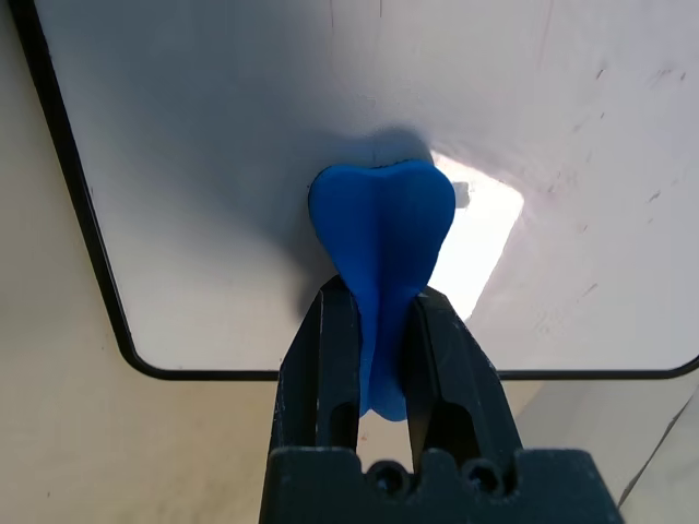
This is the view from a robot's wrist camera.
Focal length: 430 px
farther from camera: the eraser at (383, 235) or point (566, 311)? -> Looks like point (566, 311).
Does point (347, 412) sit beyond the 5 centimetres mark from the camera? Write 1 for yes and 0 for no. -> 1
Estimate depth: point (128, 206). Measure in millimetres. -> Depth: 111 millimetres.
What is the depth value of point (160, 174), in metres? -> Looks like 0.108 metres.
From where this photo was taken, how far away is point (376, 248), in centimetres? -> Around 10.3 centimetres.
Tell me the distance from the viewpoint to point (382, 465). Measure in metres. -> I'd estimate 0.063 metres.
